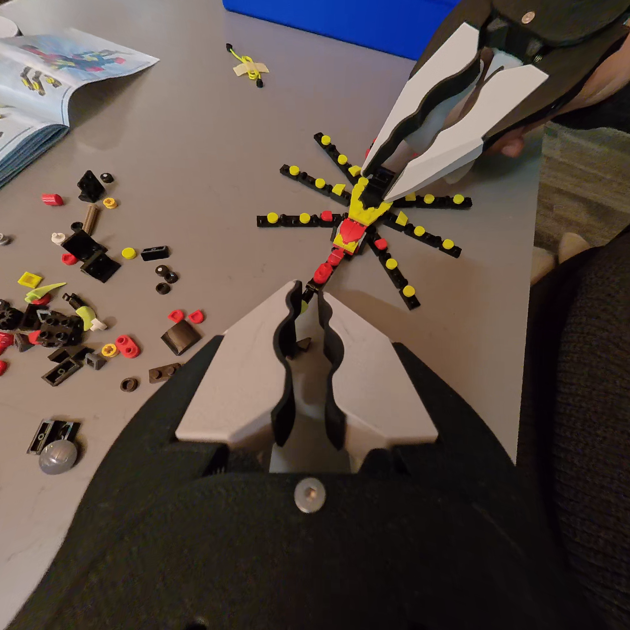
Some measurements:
**Question:** How far is the grey table @ (204, 143) from me, looking through this camera? A rough figure will do. Spell it out.
**Answer:** Two hundred thirty millimetres

**Question:** How far is the open booklet @ (51, 92) from me, looking through this camera? A rough figure will do. Spell it out.
**Answer:** Two hundred twelve millimetres

**Question:** How far is the brick-built spider-like model @ (361, 221) from me, looking through this camera? A rough figure will do. Spell it out.
**Answer:** One hundred eighty-eight millimetres

**Question:** How far is the blue box @ (340, 23) from me, looking through this camera? A rough figure will do. Spell it out.
**Answer:** Three hundred five millimetres

**Question:** How far is point (228, 88) from me, looking through this camera? A rough figure will do. Spell it out.
**Answer:** Two hundred sixty-three millimetres

**Question:** How far is point (393, 266) from me, looking through this camera? A rough figure will do. Spell it out.
**Answer:** One hundred ninety millimetres

